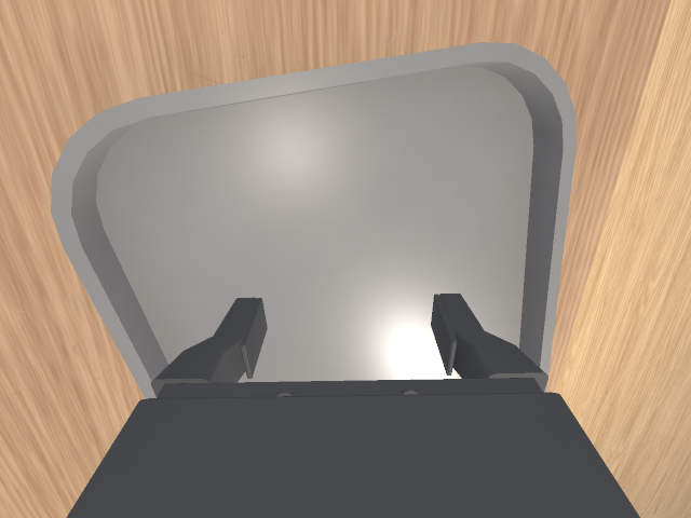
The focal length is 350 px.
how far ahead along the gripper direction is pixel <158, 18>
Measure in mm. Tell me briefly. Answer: Along the tool axis, pixel <158, 18> sits beyond the tool tip by 46 millimeters.
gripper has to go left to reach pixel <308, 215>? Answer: yes
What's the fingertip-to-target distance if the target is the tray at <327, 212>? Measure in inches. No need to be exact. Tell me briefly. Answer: Straight-line range from the fingertips to the tray at <327, 212>: 2 inches.
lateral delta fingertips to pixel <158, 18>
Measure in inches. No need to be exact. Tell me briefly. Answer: The left/right displacement of pixel <158, 18> relative to the tool tip is 3 inches left.
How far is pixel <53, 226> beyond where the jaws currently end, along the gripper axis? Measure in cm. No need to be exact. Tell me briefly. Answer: Looking down the gripper's axis, the fingertips are behind pixel <53, 226> by 3 centimeters.
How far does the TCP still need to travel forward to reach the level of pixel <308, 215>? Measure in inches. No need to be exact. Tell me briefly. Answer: Along the gripper's pointing direction, pixel <308, 215> lies ahead of the fingertips by 2 inches.
